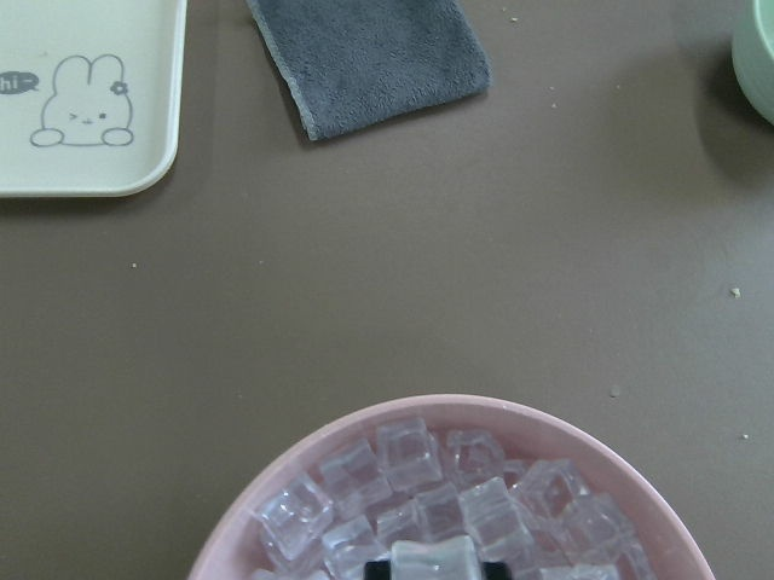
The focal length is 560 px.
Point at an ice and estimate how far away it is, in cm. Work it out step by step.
Position in the image: (356, 483)
Endpoints: (340, 453), (368, 505)
Size in pixels = √((368 − 340)² + (505 − 453)²) = 59 px
True size ≈ 2.6 cm
Distance = focal length × true size / size in pixels = 560 × 2.6 / 59 = 24.7 cm
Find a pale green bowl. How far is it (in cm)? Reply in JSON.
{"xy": [754, 35], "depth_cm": 32.1}
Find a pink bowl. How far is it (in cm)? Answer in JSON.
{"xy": [527, 431], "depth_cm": 22.8}
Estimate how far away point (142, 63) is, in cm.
35.1
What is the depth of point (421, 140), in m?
0.349
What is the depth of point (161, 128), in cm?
34.0
